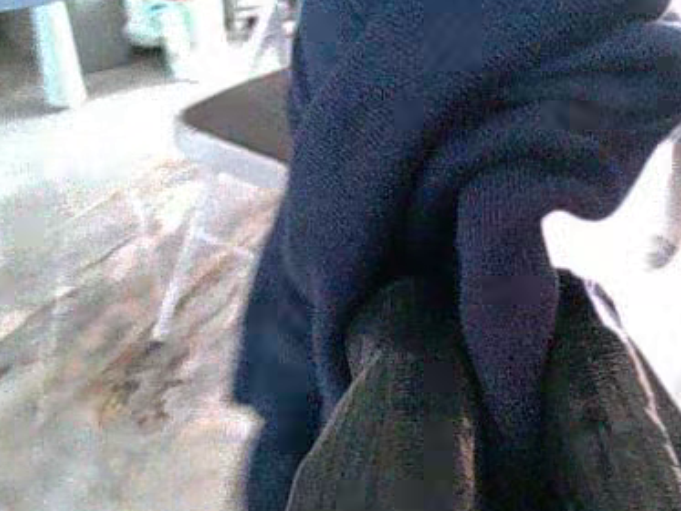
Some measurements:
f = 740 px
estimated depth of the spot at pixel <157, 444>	42.0 inches
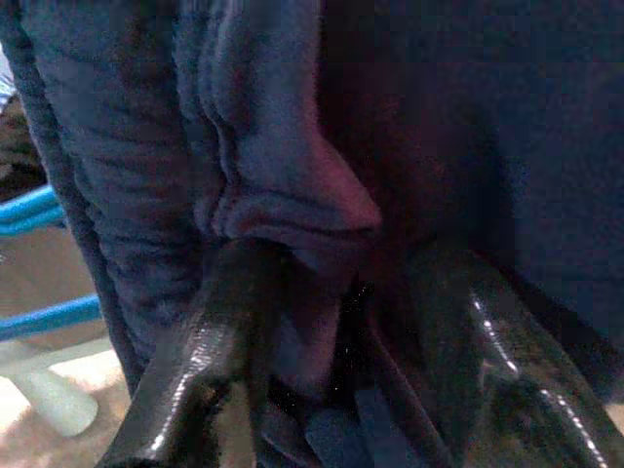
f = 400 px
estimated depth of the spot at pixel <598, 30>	2.8 inches
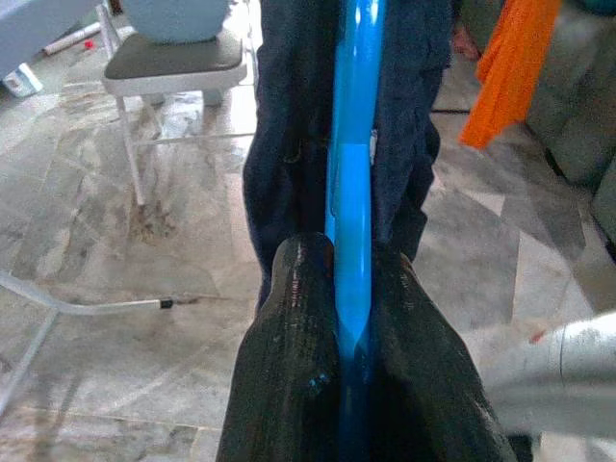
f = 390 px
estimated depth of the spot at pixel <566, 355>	14.7 inches
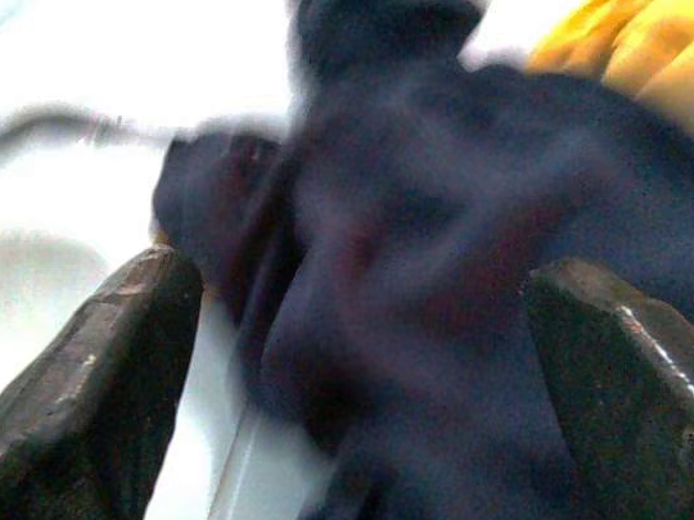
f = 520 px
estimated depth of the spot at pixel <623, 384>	2.9 inches
